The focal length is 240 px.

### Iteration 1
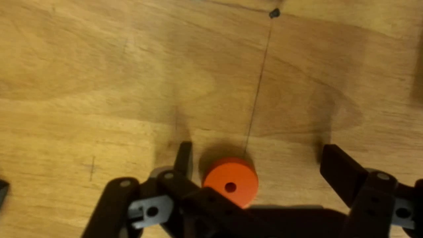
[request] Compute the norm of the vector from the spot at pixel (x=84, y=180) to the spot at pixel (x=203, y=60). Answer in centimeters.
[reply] 11.1 centimetres
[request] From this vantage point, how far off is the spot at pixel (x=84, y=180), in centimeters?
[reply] 16.1 centimetres
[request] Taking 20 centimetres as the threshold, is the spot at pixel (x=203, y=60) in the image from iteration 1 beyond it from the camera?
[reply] no

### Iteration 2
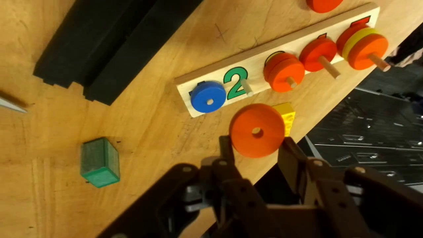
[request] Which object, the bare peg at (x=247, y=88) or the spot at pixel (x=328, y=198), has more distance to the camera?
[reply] the bare peg at (x=247, y=88)

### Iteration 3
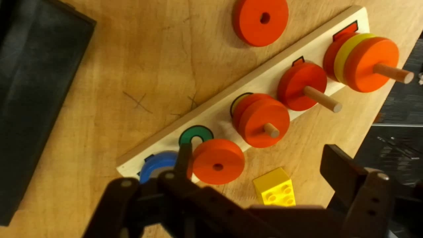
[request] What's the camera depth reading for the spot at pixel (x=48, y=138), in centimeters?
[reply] 15.9 centimetres

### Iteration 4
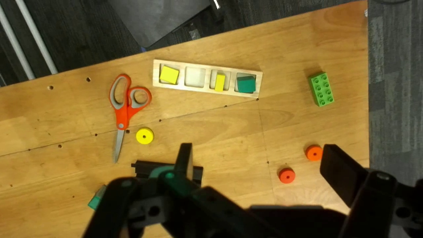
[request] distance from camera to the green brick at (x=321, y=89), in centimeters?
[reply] 48.6 centimetres
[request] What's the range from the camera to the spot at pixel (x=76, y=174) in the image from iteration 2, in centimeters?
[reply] 31.4 centimetres
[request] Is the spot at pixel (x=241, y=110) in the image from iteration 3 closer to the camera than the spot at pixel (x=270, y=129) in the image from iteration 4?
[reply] yes
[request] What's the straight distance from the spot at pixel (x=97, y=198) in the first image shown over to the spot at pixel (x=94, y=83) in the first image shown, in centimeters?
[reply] 7.8 centimetres
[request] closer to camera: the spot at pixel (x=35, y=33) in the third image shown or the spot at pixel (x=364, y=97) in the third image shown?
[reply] the spot at pixel (x=35, y=33) in the third image shown
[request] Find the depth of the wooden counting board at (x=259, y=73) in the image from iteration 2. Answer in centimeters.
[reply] 25.5 centimetres
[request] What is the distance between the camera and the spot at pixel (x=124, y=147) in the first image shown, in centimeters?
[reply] 15.6 centimetres
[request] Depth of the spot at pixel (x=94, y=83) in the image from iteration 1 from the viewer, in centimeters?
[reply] 14.5 centimetres
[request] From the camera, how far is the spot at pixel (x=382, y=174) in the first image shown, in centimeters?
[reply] 11.6 centimetres
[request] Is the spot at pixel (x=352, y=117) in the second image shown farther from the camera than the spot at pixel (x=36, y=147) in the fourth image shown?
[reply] yes
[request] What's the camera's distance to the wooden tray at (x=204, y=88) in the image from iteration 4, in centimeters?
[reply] 48.8 centimetres
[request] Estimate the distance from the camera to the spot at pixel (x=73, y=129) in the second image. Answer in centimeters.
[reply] 25.7 centimetres
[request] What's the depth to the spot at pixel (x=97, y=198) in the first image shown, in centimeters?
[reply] 16.4 centimetres
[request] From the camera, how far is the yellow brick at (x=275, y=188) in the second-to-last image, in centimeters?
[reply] 22.5 centimetres
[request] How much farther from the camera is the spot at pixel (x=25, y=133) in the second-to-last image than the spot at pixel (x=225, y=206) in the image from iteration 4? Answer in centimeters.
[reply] 5.5 centimetres
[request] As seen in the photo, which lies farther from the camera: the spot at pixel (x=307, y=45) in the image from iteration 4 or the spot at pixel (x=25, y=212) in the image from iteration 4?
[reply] the spot at pixel (x=25, y=212) in the image from iteration 4
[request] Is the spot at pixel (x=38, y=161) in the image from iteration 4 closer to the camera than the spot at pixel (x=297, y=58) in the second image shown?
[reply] no
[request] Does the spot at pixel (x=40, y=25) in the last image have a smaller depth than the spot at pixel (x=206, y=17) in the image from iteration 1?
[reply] no
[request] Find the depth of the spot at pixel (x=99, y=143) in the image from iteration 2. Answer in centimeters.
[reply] 27.2 centimetres
